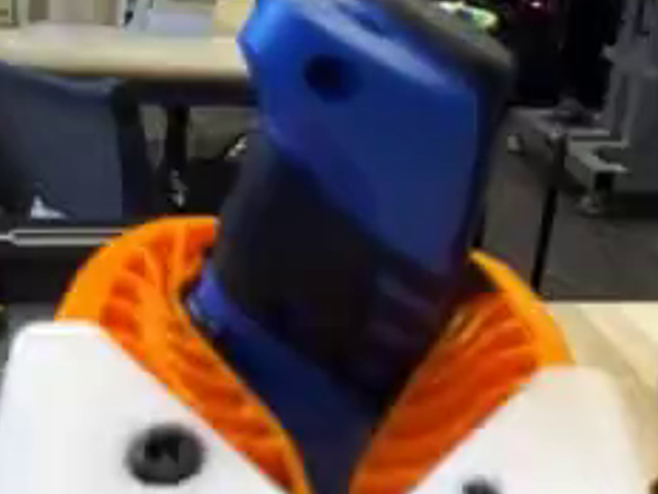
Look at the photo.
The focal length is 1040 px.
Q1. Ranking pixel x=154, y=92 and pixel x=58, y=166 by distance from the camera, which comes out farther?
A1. pixel x=154, y=92

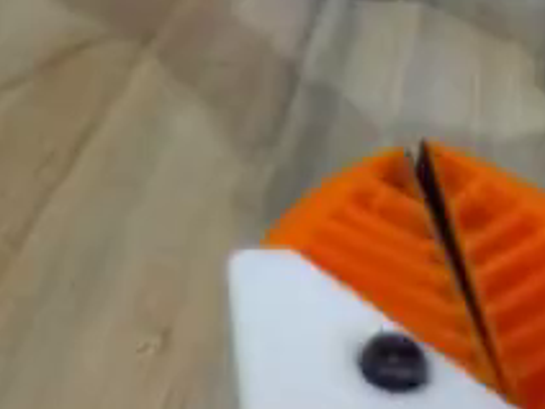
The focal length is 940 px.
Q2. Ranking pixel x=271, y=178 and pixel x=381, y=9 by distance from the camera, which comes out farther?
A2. pixel x=381, y=9

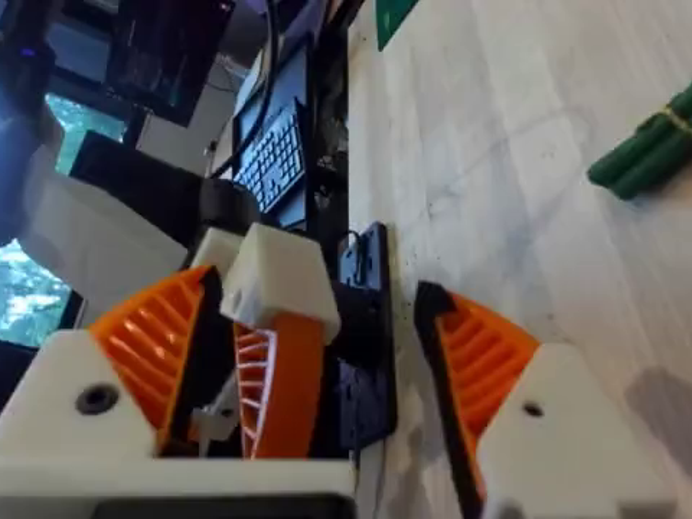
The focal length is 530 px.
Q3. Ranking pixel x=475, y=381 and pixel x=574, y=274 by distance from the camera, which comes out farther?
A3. pixel x=574, y=274

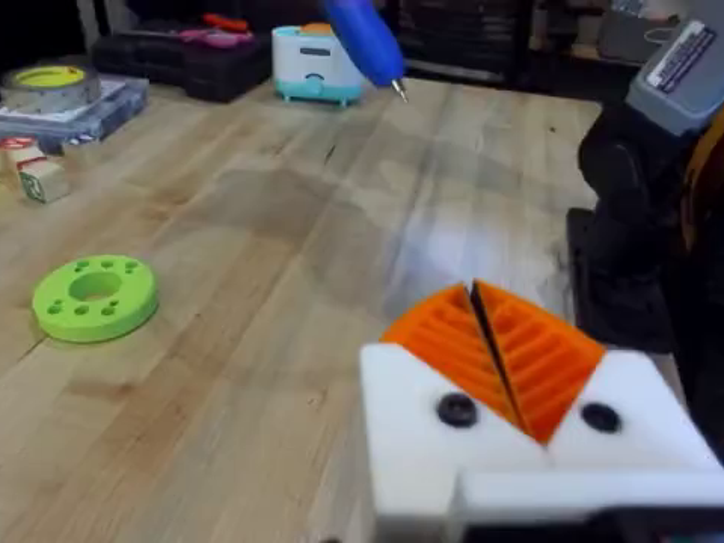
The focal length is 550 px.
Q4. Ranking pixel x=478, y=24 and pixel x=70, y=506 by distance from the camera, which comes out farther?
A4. pixel x=478, y=24

